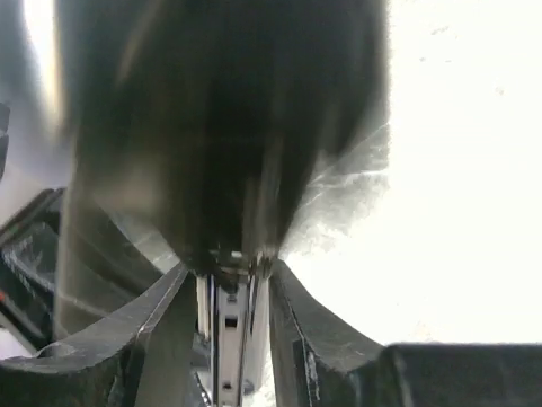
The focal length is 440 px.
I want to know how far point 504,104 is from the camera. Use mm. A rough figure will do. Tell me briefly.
Roughly 391mm.

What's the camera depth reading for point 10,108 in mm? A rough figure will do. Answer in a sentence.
It's roughly 194mm from the lens.

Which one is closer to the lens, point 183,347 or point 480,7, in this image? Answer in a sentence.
Point 183,347 is in front.

